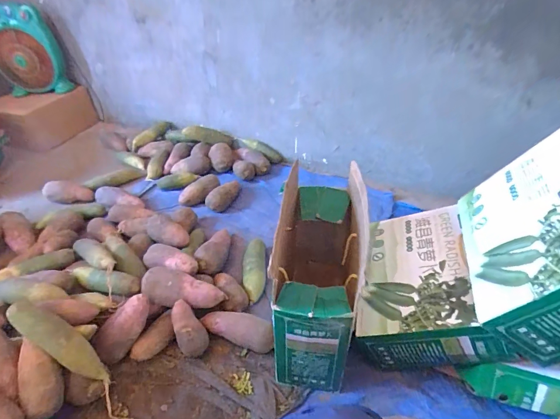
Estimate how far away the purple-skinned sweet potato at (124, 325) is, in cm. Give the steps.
Endpoints: (147, 298), (99, 356)
Physical size ≈ 16.6 cm
Size in pixels = sqrt((147 - 99)^2 + (356 - 298)^2) = 75 px
Focal length ≈ 340 px
Distance from the camera = focal length * physical size / size in pixels = 340 * 16.6 / 75 = 75.3 cm
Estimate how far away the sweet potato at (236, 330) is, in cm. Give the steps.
Endpoints: (202, 317), (273, 346)
Physical size ≈ 17.9 cm
Size in pixels = sqrt((273 - 202)^2 + (346 - 317)^2) = 77 px
Distance from the camera = focal length * physical size / size in pixels = 340 * 17.9 / 77 = 79.0 cm
